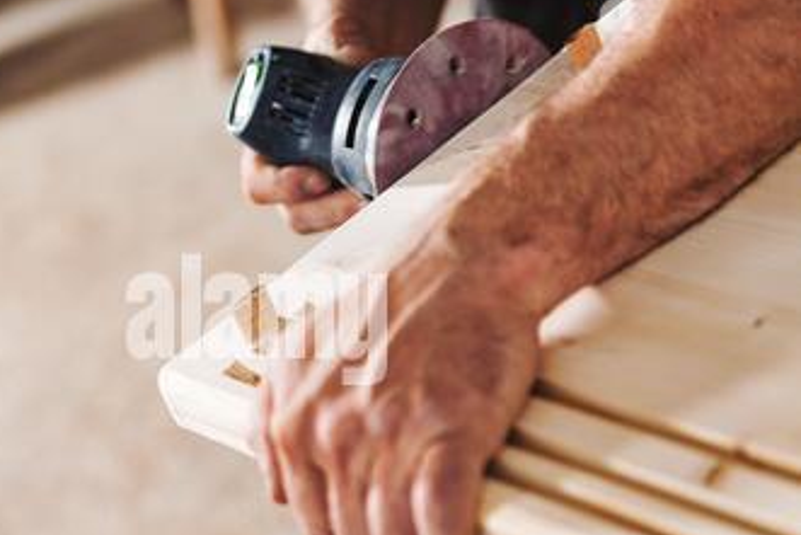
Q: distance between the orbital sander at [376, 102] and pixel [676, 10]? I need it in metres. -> 0.155 metres
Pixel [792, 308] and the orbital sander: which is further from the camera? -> the orbital sander
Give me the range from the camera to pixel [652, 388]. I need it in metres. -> 0.743 metres
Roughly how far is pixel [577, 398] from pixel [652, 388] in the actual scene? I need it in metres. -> 0.032 metres
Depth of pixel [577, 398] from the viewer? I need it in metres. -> 0.753 metres
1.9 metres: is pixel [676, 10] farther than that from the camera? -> nope
